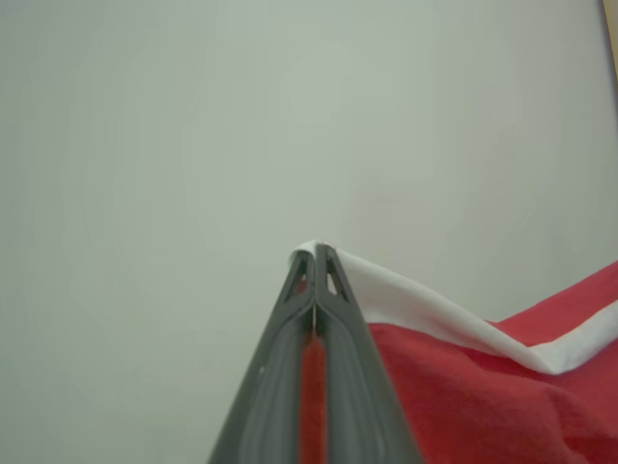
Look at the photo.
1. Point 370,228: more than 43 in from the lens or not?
no
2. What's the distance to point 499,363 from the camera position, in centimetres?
15.1 cm
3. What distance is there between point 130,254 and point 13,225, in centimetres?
14.7 cm
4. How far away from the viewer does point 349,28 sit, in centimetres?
55.0 cm
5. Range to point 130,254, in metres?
0.428 m
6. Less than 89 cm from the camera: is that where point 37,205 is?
yes
